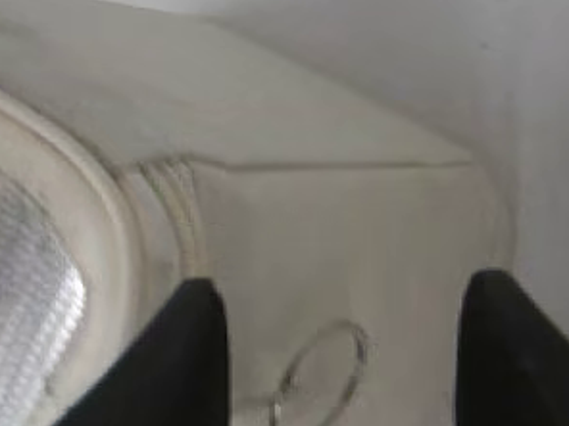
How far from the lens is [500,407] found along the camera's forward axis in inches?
3.75

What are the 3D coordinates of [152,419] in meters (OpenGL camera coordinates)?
(-0.012, -0.019, -0.088)

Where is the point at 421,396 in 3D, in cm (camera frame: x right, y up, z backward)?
(3.6, -4.7, -24.6)

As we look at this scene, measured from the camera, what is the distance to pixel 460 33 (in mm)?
254

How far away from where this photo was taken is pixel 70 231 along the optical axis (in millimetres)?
165

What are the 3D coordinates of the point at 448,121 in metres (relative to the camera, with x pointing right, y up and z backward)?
(0.045, 0.025, -0.256)

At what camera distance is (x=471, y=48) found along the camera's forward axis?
25.2 centimetres

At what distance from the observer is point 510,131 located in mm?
243

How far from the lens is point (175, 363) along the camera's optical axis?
0.096 m

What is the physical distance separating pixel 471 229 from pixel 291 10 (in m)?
0.100

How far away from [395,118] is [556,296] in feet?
0.215

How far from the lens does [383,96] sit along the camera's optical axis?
27.5 cm

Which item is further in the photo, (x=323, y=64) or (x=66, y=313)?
(x=323, y=64)

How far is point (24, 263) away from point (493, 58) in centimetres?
13.5

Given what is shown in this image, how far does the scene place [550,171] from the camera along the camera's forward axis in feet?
0.774

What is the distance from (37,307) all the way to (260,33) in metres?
0.159

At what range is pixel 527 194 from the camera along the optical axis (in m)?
0.240

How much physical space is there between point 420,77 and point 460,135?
0.022 meters

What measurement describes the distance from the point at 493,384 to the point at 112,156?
0.090 metres
